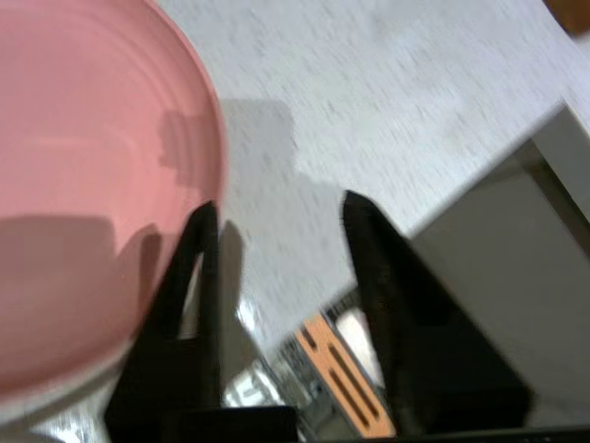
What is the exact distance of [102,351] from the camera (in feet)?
0.550

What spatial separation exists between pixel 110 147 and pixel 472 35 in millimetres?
238

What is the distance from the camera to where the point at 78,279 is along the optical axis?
0.599 ft

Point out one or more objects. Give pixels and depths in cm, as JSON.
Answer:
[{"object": "pink plate", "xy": [21, 184], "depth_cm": 18.3}]

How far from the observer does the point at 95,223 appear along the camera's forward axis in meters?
0.189

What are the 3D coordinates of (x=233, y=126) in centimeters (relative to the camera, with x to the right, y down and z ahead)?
(-3.5, -5.4, 22.6)

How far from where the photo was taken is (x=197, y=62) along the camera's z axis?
0.668 ft

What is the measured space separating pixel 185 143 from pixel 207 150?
1.3 cm

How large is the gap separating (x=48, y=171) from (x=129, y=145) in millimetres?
41

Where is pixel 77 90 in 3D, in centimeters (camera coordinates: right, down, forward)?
(-11.2, -6.7, 19.6)

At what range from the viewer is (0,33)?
0.635ft

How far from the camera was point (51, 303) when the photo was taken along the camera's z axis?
178 millimetres

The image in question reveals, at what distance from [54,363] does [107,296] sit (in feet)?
0.118

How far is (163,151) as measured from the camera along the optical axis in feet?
0.668

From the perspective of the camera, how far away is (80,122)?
194mm
